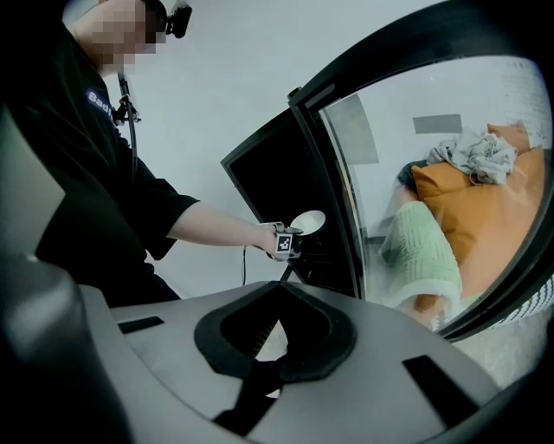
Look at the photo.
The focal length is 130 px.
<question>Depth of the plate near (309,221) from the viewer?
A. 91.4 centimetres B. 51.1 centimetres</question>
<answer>B</answer>
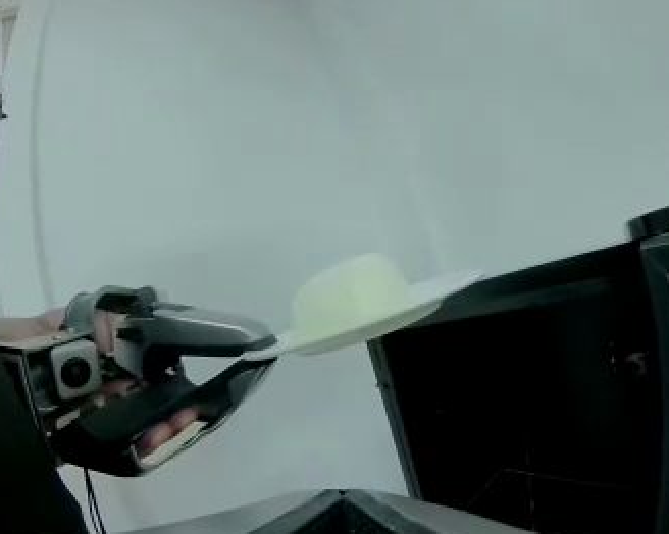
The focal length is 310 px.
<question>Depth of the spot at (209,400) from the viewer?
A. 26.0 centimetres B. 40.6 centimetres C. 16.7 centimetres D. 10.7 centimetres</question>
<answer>C</answer>
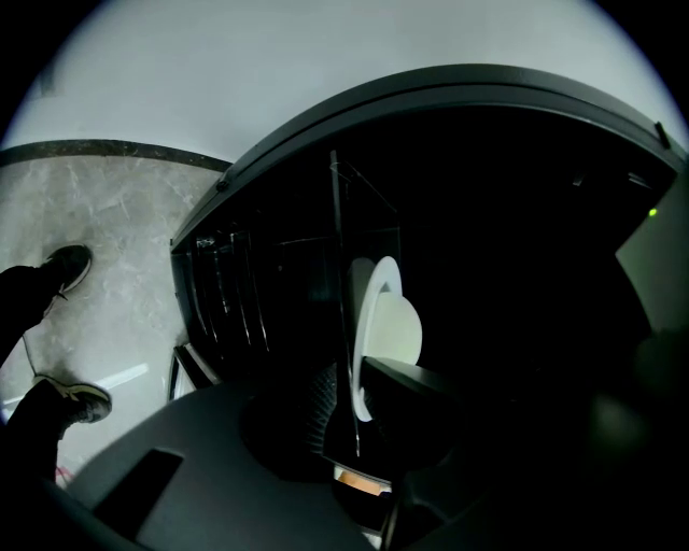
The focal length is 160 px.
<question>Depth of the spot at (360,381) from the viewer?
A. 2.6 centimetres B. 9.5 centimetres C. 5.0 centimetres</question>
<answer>B</answer>
